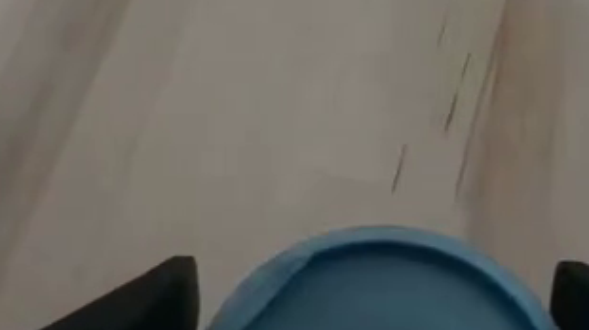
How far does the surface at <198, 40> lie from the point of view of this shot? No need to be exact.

19 cm

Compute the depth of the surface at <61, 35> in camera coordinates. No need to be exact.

19 cm

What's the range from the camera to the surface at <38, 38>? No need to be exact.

19 cm

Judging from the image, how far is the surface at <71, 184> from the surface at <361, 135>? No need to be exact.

8 cm

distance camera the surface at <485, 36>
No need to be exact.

18 cm

